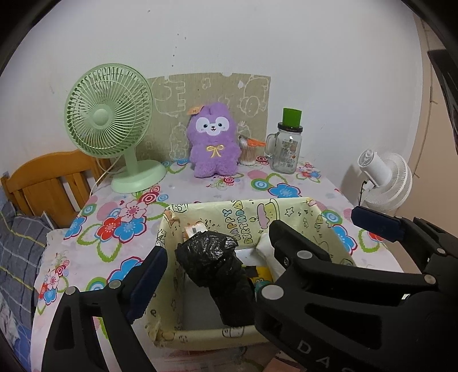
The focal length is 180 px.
Is the purple plush toy's width under 31 cm? True or false? True
Give the depth of the green desk fan relative to the camera. Around 24.2 cm
